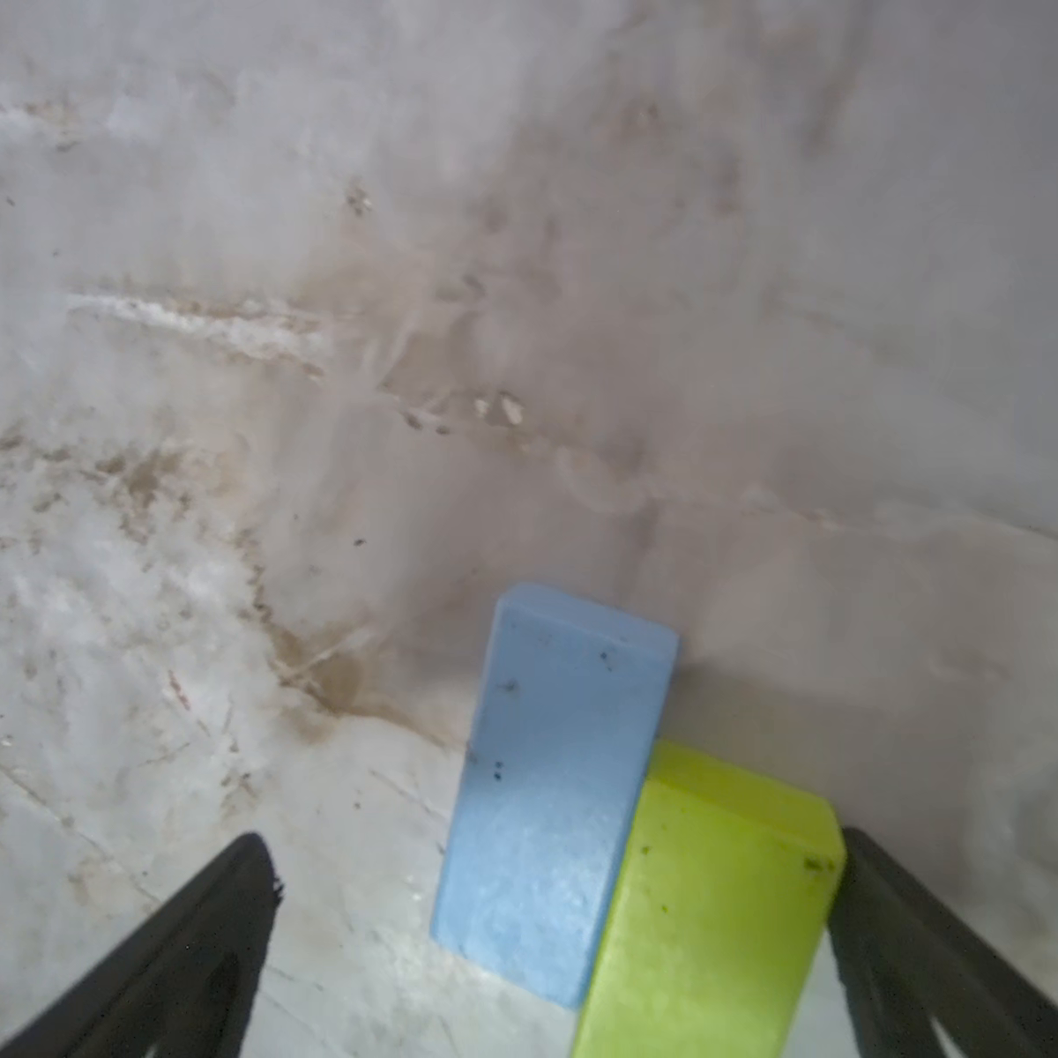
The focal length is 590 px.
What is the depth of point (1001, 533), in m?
0.086
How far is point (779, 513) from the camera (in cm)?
9.4
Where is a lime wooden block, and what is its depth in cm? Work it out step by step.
Pixel: (735, 850)
Edges: (613, 897), (814, 952)
Span in the image = √((814 - 613)² + (952 - 897)²) = 208 px
True span ≈ 2.9 cm
Distance from the camera = focal length × true span / span in the image = 590 × 2.9 / 208 = 8.2 cm
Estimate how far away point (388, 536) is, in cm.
11.5
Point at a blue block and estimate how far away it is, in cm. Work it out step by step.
Pixel: (577, 663)
Edges: (463, 771), (632, 817)
Span in the image = √((632 - 463)² + (817 - 771)²) = 175 px
True span ≈ 2.7 cm
Distance from the camera = focal length × true span / span in the image = 590 × 2.7 / 175 = 9.1 cm
